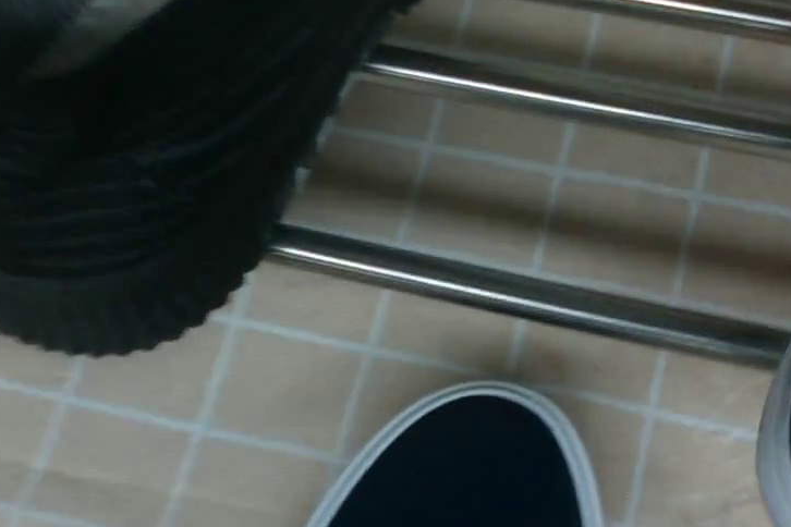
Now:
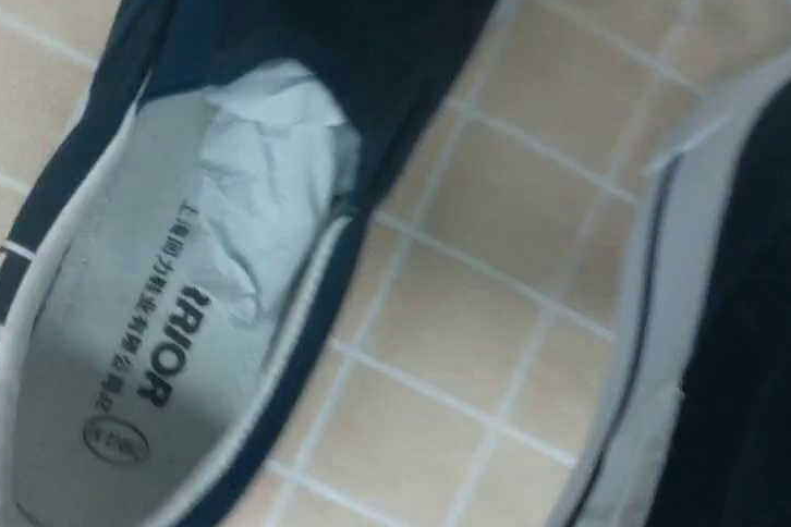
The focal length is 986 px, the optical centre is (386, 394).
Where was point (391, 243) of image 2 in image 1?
out of view
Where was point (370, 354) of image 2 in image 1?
out of view
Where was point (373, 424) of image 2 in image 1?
out of view
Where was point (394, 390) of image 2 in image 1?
out of view
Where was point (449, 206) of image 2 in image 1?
out of view
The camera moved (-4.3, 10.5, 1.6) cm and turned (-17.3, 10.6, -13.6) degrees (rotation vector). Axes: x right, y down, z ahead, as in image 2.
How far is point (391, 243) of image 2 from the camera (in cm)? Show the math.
Match in image 1: out of view, so can't triangulate
Estimated depth ~ 30.0 cm
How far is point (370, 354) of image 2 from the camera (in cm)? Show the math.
Match in image 1: out of view, so can't triangulate
Estimated depth ~ 29.9 cm
